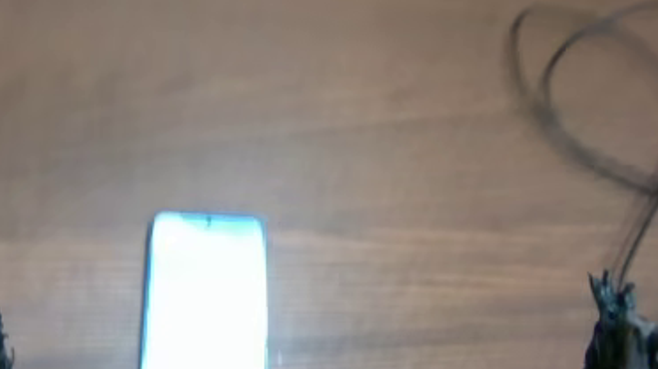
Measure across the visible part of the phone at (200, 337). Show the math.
Actual size ≈ 7.5 cm
Opposite edges: (144, 337), (266, 337)
Size in pixels = 266 - 144 = 122 px
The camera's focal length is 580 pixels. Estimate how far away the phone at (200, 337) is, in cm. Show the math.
Depth = focal length × actual size / size in pixels = 580 × 7.5 / 122 = 35.7 cm
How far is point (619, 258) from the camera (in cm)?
47.5
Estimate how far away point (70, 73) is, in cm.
40.4
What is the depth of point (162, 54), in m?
0.43
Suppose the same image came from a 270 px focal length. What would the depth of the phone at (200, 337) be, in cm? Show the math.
Depth = focal length × actual size / size in pixels = 270 × 7.5 / 122 = 16.6 cm
